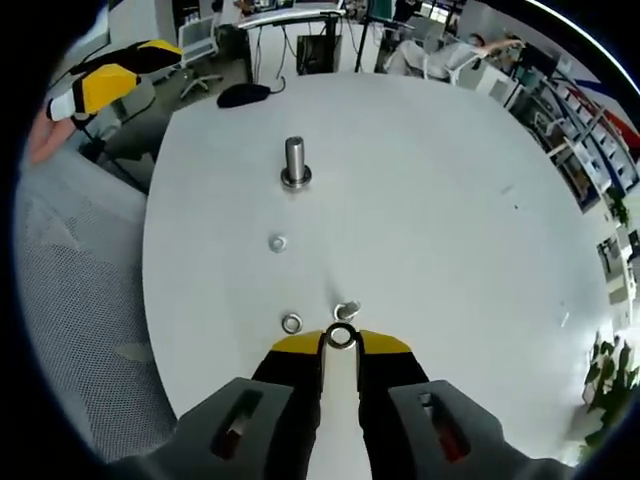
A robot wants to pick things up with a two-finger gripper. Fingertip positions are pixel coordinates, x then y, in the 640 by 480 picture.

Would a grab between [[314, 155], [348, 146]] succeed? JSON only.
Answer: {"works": false, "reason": "misses"}

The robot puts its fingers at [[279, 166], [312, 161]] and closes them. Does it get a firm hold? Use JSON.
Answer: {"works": true}

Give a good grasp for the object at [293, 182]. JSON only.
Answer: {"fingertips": [[271, 168], [318, 156]]}

